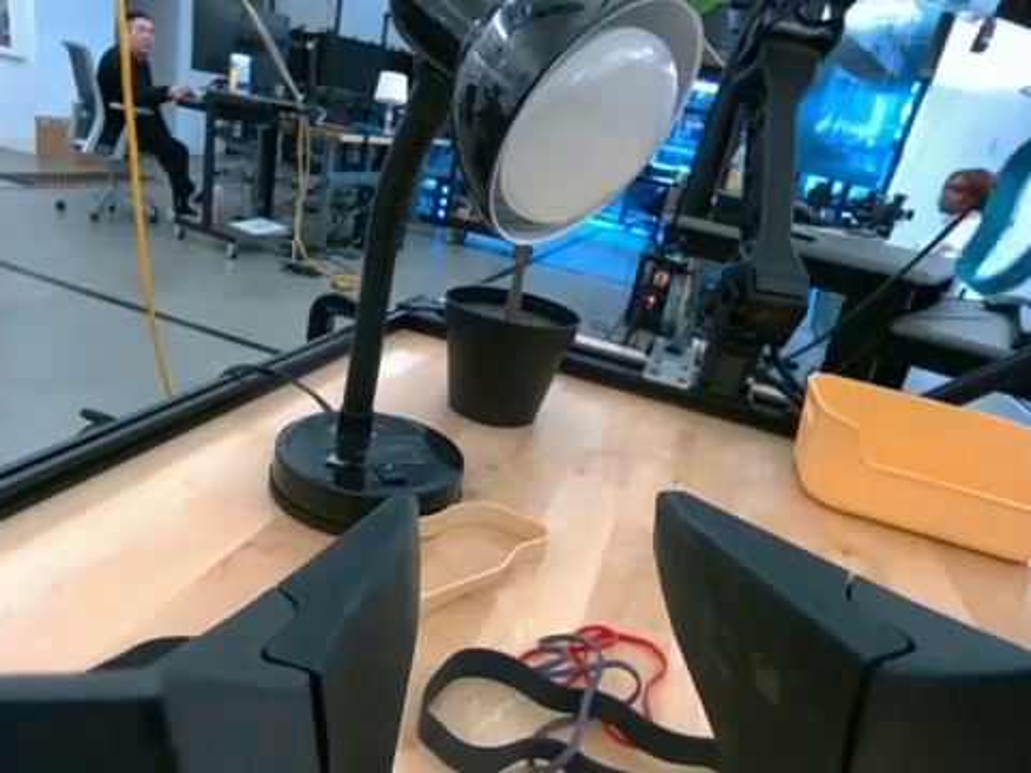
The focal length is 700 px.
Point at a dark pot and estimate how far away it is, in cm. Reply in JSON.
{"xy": [503, 353], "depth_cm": 56.5}
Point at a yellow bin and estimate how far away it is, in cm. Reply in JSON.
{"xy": [901, 486], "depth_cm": 54.2}
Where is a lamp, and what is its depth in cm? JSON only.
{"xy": [561, 74], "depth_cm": 28.2}
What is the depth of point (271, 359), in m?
0.603
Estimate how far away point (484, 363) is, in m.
0.577
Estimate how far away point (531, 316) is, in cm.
64.2
